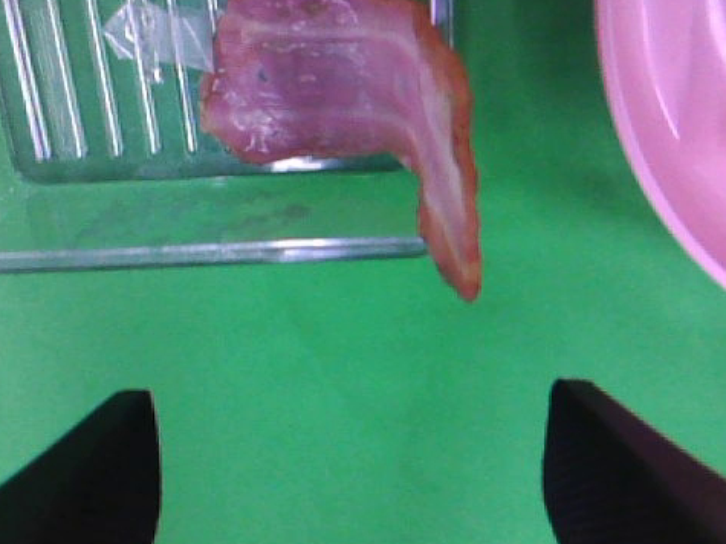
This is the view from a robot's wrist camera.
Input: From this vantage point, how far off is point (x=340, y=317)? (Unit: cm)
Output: 23.6 cm
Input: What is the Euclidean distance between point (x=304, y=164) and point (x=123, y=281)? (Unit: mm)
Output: 70 mm
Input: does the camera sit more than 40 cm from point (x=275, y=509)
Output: No
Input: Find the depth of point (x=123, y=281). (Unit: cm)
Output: 23.5 cm
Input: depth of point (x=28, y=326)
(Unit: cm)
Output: 24.2 cm
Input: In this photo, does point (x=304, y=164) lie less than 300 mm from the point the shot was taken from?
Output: Yes
